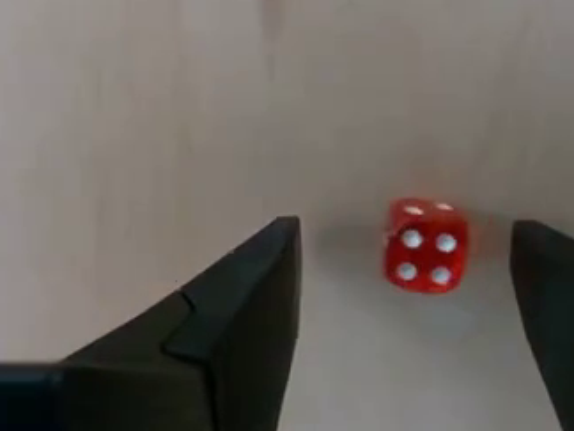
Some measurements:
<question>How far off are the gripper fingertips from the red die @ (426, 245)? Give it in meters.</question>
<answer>The fingertips are 0.008 meters from the red die @ (426, 245).</answer>
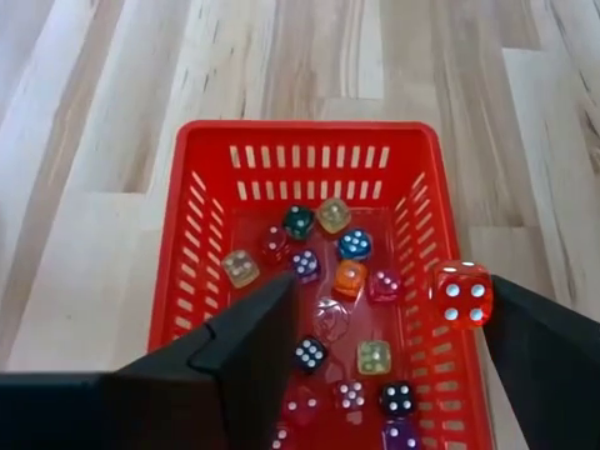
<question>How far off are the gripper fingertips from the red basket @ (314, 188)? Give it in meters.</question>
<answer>The fingertips are 0.114 meters from the red basket @ (314, 188).</answer>
